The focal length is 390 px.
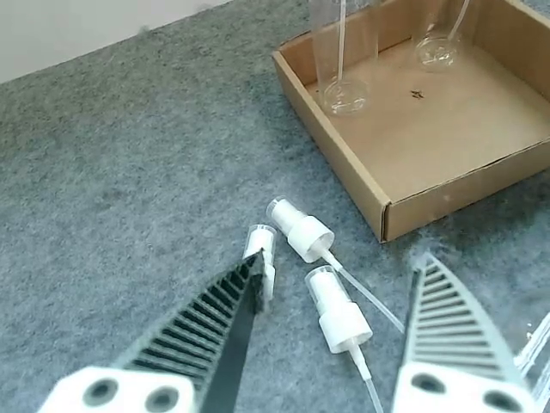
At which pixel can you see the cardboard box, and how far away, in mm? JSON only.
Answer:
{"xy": [344, 164], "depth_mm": 231}

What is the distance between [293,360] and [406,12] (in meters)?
0.26

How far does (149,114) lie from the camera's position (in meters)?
0.35

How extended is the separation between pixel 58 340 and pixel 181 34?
0.32 m

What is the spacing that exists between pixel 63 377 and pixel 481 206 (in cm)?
26.5

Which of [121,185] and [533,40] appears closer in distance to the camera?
[533,40]

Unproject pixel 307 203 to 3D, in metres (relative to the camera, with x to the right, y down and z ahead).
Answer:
(0.023, -0.001, 0.260)

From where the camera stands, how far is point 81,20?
394 mm

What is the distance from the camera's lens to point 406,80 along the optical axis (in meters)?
0.30

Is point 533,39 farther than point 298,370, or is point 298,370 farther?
point 533,39

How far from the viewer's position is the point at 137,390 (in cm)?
7.2

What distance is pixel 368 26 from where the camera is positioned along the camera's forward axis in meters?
0.26

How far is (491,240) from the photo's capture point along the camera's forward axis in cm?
22.0

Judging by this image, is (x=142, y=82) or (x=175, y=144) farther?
(x=142, y=82)

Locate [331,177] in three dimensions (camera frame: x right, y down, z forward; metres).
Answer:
(0.040, -0.019, 0.268)

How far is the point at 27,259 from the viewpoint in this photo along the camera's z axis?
279 millimetres

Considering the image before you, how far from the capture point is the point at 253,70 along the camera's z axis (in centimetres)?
35.4

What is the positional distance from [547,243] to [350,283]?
10.9cm
